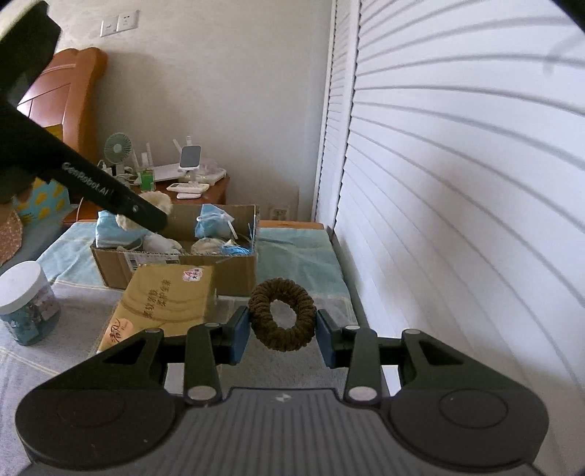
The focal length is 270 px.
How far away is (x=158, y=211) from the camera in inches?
7.28

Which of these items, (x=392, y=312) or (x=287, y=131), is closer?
(x=392, y=312)

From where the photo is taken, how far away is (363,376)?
0.06m

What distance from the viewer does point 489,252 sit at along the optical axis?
128mm

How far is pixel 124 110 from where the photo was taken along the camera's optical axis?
0.83m

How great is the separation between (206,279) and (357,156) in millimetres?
288

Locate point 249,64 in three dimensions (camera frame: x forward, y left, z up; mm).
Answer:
(791, 116, 657)

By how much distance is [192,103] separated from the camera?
85.4 cm

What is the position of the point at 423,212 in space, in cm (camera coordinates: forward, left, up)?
(20.9, -12.0, 3.4)

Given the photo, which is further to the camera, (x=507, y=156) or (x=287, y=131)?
(x=287, y=131)

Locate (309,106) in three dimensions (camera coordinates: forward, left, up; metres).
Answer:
(0.862, -0.095, 0.510)

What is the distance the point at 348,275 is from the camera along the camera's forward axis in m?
0.42

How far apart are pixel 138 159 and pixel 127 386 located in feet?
3.61

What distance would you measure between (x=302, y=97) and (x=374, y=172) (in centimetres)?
69.6

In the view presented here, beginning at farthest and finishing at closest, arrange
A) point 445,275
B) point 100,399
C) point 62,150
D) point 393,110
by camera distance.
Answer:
point 393,110
point 445,275
point 62,150
point 100,399

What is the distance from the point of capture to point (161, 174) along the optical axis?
0.86 meters

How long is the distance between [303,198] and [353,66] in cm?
68.7

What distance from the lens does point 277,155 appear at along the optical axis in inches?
38.28

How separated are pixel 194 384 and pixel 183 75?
3.454ft

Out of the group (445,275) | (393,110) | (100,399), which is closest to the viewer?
(100,399)

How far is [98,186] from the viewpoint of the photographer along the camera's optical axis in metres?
0.12

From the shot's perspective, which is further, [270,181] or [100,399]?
[270,181]

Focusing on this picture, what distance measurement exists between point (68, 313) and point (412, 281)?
41.6 centimetres
